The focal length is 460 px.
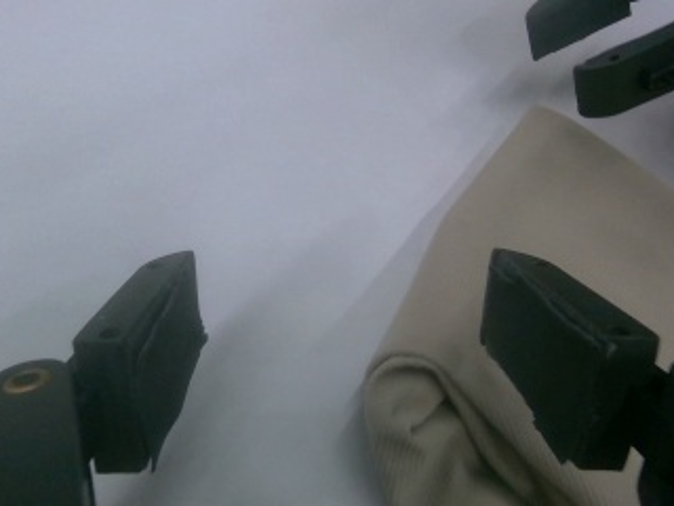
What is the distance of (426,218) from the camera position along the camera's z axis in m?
0.17

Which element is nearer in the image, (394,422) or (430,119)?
(394,422)

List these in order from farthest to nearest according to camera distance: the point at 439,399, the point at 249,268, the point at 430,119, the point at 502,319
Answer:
the point at 430,119
the point at 249,268
the point at 439,399
the point at 502,319

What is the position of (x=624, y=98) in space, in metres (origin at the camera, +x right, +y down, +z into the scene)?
(0.103, -0.056, 0.174)

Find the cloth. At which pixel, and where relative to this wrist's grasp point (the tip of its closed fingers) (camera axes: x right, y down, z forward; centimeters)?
(586, 232), offset (10.0, -1.6, 7.8)

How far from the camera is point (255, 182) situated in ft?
0.53

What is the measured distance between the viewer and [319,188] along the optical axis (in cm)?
16.7

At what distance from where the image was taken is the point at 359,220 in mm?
165

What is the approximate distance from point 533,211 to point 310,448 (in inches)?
4.99

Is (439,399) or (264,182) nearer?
(439,399)

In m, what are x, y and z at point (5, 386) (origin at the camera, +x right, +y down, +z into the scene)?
(-0.044, 0.018, 0.057)

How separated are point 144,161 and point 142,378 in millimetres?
107

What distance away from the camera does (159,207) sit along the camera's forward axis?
5.69 inches

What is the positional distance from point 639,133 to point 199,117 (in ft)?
0.71

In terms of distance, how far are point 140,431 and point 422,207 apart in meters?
0.14

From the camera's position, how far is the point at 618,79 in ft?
0.56

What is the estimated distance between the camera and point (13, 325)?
0.12 meters

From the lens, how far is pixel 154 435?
67 mm
